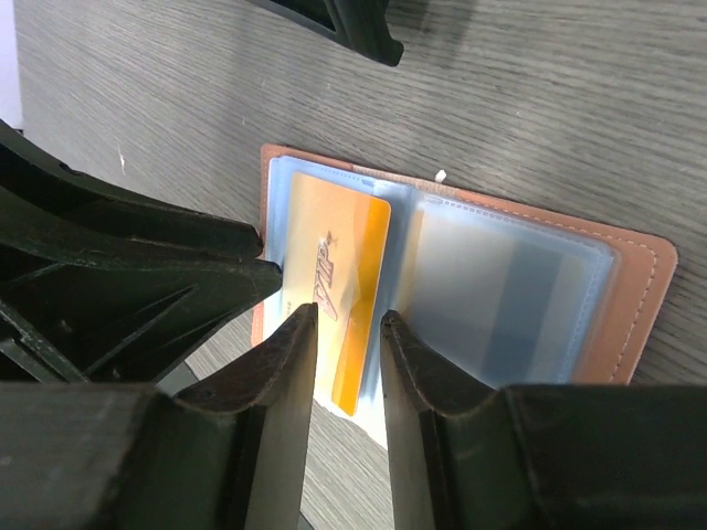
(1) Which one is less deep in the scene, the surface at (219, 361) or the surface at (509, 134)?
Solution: The surface at (509, 134).
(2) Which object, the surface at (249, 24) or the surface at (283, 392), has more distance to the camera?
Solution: The surface at (249, 24).
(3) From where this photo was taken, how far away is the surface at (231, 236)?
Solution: 19.5 cm.
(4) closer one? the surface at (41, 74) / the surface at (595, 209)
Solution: The surface at (595, 209).
